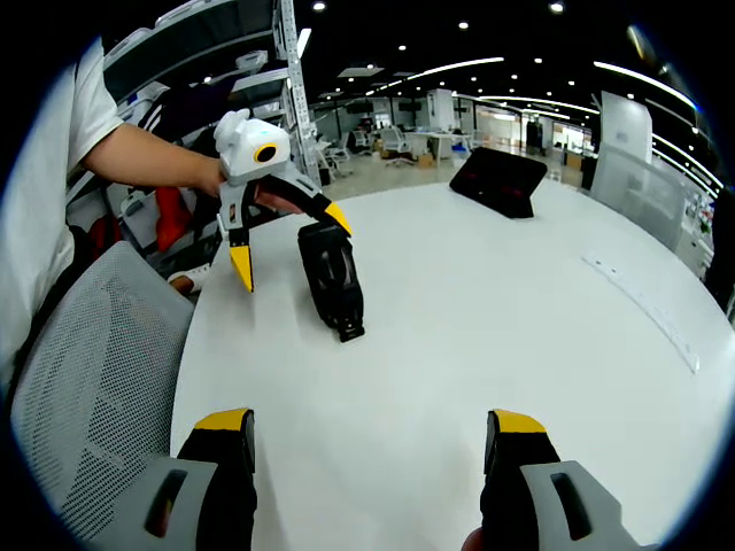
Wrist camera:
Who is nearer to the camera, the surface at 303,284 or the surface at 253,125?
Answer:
The surface at 253,125
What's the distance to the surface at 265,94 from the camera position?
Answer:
0.897 m
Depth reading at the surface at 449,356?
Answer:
0.190 m
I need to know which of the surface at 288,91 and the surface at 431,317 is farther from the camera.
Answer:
The surface at 288,91
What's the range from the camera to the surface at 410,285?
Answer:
0.276 m
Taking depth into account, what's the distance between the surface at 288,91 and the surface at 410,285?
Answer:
1.450 m
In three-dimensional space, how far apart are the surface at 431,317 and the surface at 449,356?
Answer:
0.051 m
